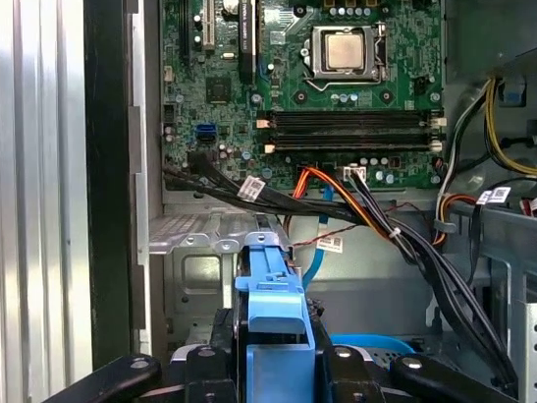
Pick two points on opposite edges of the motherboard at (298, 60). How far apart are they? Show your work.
Real span ≈ 24.3 cm
Edge pixels: (163, 60), (442, 60)
Span in the image = 442 − 163 = 279 px
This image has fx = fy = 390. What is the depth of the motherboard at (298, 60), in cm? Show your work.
Distance from the camera = focal length × real span / span in the image = 390 × 24.3 / 279 = 34.0 cm
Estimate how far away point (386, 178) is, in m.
0.334
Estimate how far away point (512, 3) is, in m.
0.261
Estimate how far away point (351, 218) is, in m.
0.292
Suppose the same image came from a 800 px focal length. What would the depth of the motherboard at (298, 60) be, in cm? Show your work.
Distance from the camera = focal length × real span / span in the image = 800 × 24.3 / 279 = 69.7 cm
